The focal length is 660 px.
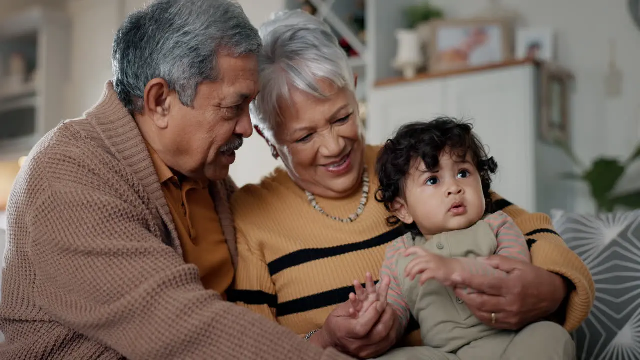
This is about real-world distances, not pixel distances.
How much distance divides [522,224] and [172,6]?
37.7 inches

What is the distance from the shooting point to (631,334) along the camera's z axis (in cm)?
167

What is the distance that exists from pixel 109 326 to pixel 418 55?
3.47m

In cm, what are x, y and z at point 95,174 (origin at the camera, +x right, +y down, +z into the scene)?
(-44, -1, 128)

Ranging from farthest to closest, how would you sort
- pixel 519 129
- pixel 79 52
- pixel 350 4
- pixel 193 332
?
1. pixel 79 52
2. pixel 350 4
3. pixel 519 129
4. pixel 193 332

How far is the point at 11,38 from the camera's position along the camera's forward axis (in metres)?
5.84

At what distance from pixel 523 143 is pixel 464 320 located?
2570 mm

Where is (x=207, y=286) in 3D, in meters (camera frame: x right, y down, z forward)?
(-0.27, 0.26, 1.58)

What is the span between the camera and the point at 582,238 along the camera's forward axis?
1836 millimetres

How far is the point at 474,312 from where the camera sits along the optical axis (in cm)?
128

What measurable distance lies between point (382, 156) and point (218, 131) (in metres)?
0.40

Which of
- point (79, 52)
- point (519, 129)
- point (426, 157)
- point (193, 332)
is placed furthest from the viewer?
point (79, 52)

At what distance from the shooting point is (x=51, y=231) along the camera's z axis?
120 cm

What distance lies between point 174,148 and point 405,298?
62 centimetres

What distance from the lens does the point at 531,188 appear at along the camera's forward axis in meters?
3.68

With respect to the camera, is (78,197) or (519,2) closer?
(78,197)

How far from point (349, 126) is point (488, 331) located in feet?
2.14

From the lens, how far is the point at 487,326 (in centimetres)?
134

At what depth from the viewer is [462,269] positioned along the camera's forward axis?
47.3 inches

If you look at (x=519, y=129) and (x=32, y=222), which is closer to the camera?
(x=32, y=222)

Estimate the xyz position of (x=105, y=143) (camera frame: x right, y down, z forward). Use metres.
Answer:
(-0.45, -0.08, 1.38)

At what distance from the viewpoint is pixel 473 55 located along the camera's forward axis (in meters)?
4.17

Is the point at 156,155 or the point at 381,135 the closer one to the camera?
the point at 156,155
